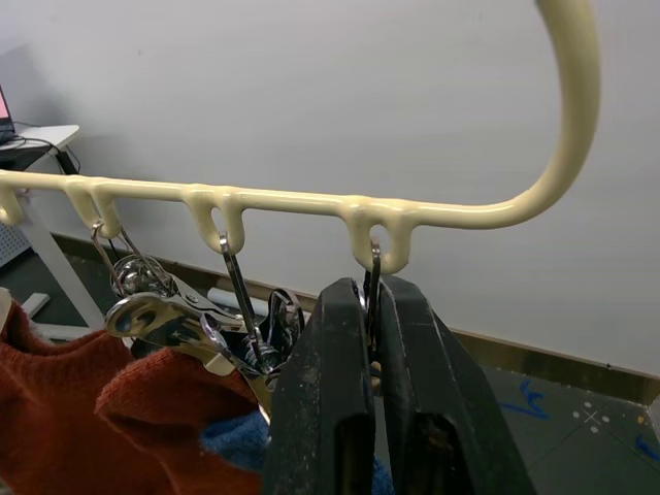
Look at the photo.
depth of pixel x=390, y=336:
0.077 m.
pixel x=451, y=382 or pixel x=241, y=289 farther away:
Pixel x=241, y=289.
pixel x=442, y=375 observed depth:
0.065 m.
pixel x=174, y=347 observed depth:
0.105 m.
